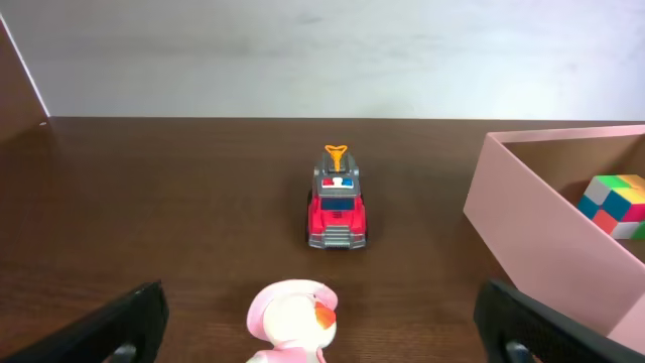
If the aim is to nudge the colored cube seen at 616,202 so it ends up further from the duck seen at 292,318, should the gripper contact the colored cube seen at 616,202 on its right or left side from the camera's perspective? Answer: Left.
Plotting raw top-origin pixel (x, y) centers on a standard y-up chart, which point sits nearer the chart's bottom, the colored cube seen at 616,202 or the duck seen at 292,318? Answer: The colored cube.
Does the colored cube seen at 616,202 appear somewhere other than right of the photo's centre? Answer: No.
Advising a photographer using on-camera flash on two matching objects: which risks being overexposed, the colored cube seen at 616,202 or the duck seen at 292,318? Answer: The duck.
